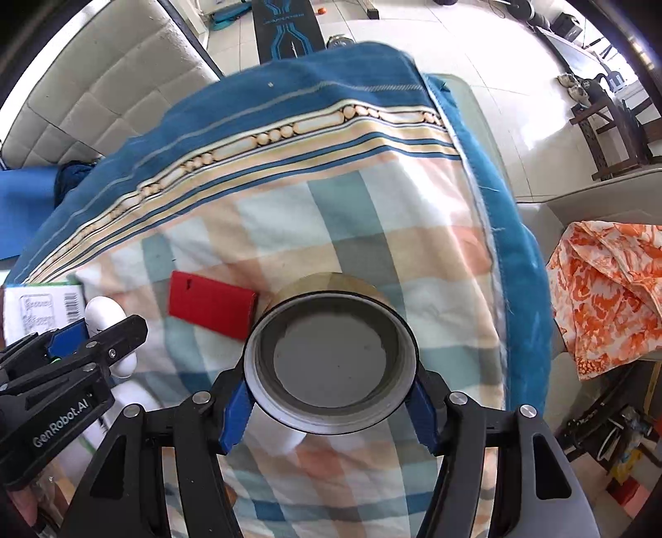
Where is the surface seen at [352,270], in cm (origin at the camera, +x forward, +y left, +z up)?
(14.0, -1.4, 0.6)

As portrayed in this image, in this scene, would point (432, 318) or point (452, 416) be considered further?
point (432, 318)

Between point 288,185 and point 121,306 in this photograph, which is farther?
point 121,306

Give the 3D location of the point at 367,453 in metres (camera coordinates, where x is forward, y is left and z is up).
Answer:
(0.155, -0.029, -0.126)

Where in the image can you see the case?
[107,323]

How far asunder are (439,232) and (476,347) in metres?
0.071

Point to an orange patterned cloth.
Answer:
(608, 289)

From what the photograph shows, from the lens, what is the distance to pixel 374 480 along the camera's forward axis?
6.11 inches

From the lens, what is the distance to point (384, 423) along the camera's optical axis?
0.500ft

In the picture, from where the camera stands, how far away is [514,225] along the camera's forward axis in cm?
12.1

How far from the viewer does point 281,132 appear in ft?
0.417

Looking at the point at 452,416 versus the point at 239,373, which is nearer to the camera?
the point at 452,416

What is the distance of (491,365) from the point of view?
0.128 metres

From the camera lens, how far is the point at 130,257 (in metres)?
0.162

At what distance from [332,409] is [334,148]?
128 millimetres

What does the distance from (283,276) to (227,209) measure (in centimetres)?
5.4

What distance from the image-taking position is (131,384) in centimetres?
16.5

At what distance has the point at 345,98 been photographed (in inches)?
4.66

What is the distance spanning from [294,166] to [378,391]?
120 mm
